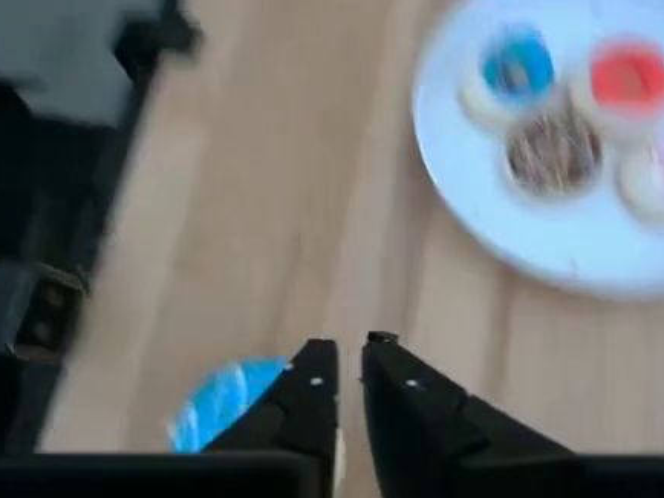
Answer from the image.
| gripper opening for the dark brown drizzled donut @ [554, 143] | 5 centimetres |
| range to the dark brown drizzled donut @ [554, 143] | 26 centimetres |
